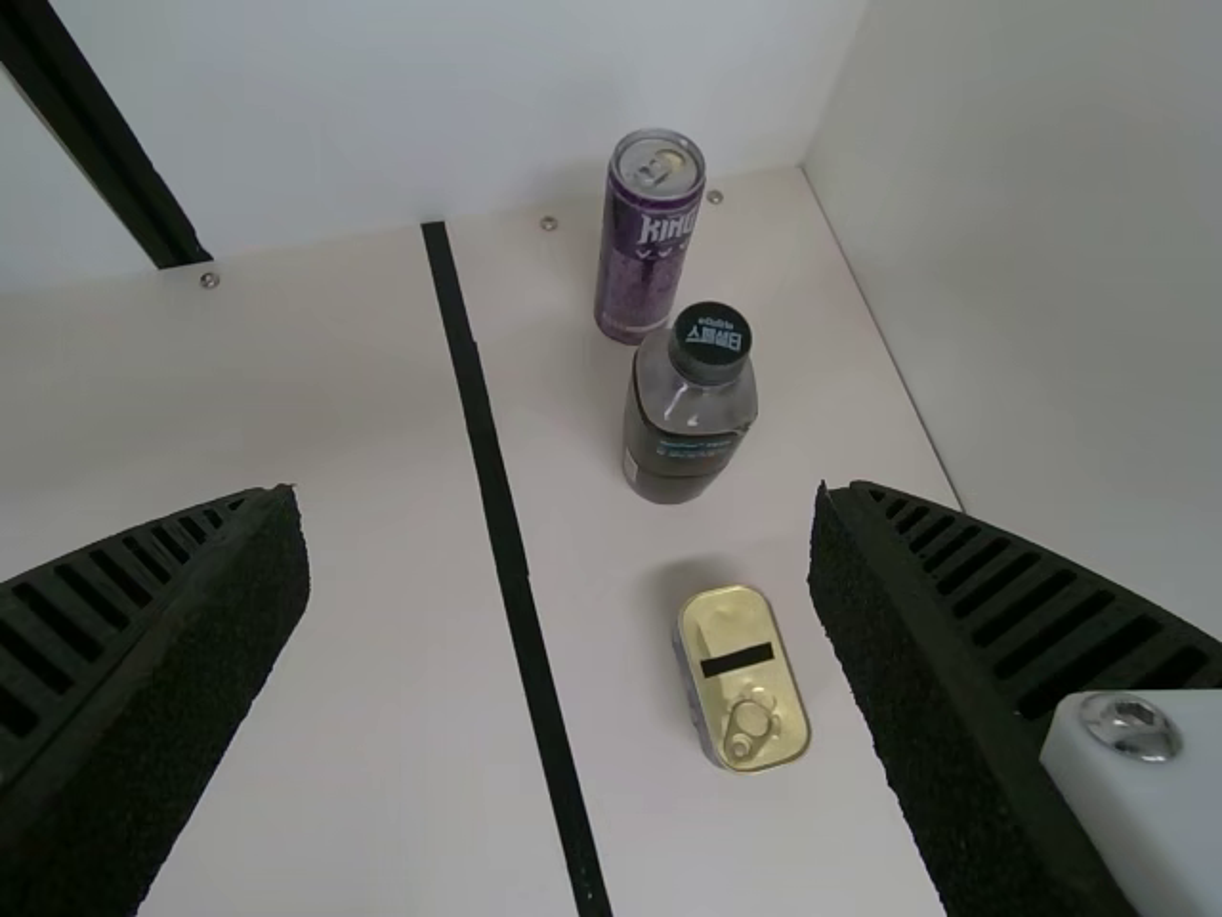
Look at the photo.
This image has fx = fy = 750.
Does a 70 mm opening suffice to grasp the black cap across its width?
yes
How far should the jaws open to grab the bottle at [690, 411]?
about 70 mm
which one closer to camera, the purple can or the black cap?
the black cap
